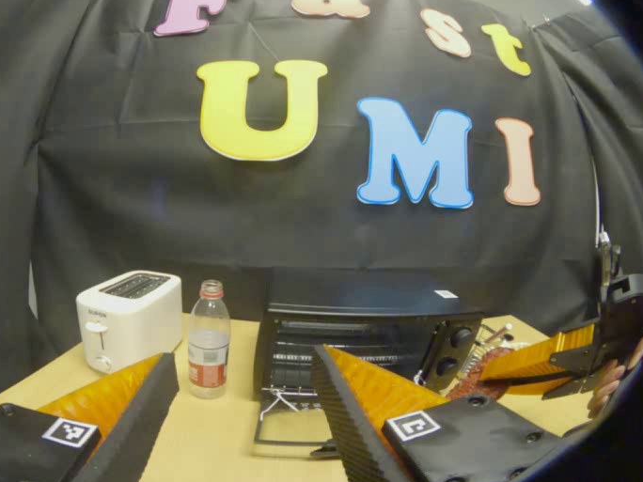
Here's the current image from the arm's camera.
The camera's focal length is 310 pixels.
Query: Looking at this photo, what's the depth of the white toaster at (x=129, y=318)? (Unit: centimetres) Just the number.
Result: 38.0
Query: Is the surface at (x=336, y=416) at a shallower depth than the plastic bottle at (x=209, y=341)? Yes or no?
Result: Yes.
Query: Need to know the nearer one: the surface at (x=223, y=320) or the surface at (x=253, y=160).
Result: surface at (x=223, y=320)
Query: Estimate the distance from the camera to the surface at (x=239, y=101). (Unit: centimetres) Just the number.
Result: 69.6
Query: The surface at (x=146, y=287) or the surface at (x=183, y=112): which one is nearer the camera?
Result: surface at (x=146, y=287)
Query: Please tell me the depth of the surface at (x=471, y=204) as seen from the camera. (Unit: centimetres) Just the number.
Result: 83.5
